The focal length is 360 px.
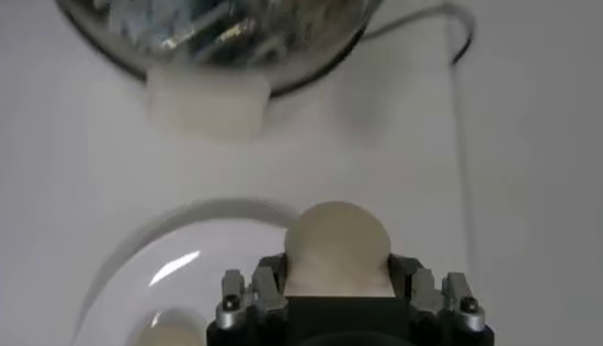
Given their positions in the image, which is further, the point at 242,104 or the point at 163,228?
the point at 163,228

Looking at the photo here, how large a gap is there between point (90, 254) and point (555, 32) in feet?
1.920

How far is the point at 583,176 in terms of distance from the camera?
0.349m

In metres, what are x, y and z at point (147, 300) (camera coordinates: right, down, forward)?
(-0.172, 0.143, 0.408)

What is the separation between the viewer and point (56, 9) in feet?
1.481

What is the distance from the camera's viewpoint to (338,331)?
13.9 cm

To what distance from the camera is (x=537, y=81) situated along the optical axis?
1.346 ft

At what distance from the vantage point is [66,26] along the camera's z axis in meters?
0.450

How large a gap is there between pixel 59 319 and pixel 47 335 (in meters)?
0.019

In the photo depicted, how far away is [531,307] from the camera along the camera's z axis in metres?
0.388

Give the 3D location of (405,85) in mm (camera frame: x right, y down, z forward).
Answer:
(152, -127, 519)

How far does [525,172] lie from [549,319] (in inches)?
6.56

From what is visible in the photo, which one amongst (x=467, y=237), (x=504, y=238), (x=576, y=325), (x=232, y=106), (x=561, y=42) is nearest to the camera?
(x=232, y=106)

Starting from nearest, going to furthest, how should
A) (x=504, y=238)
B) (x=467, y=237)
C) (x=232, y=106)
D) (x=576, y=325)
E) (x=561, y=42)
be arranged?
(x=232, y=106) → (x=576, y=325) → (x=561, y=42) → (x=504, y=238) → (x=467, y=237)

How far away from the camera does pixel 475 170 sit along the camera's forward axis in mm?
504

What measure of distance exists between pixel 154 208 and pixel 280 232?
152 mm

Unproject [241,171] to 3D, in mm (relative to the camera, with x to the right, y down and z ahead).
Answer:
(-75, -2, 459)

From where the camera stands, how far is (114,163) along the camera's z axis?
435mm

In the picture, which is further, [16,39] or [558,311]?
[16,39]

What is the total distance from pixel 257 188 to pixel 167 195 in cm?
10.7

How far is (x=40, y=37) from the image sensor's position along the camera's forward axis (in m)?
0.443

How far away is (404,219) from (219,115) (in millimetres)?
319

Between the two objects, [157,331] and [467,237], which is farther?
[467,237]
